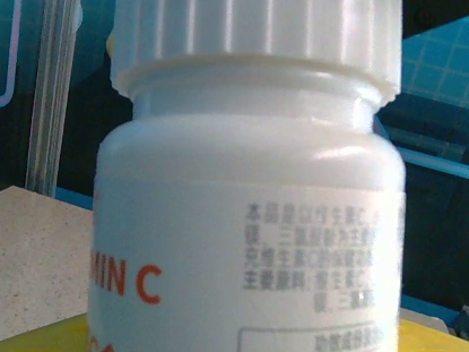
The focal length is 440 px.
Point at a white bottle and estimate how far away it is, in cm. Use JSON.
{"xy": [246, 259], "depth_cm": 4.5}
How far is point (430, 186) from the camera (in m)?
0.650
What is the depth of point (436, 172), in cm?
64.4
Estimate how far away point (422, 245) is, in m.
0.672
